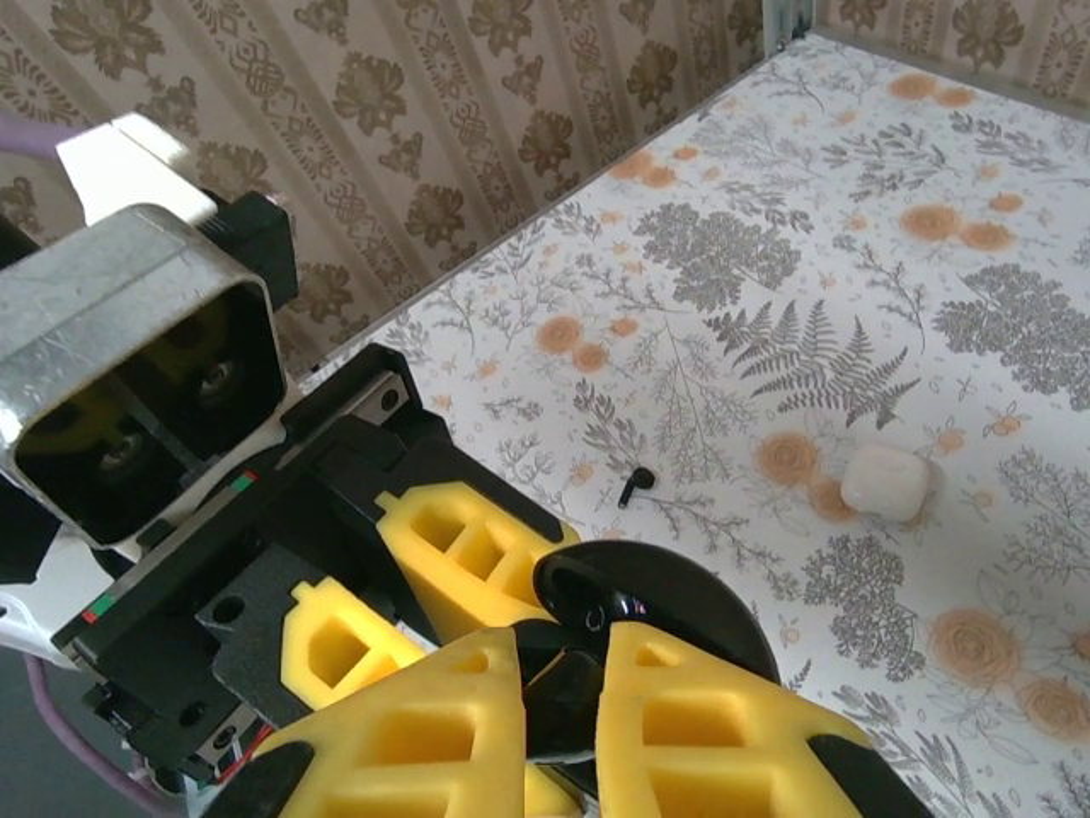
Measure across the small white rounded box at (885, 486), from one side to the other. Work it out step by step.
Real size: about 4.3 cm
Opposite edges: (876, 515), (898, 449)
Size in the image = sqrt((898 - 876)^2 + (515 - 449)^2) = 70 px
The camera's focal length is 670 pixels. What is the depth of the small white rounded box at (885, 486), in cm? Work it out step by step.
Distance = focal length * real size / size in the image = 670 * 4.3 / 70 = 41.2 cm
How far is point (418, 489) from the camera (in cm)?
14.3
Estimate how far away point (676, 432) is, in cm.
48.0
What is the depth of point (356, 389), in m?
0.168
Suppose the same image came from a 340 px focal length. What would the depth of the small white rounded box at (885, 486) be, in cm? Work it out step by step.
Distance = focal length * real size / size in the image = 340 * 4.3 / 70 = 20.9 cm
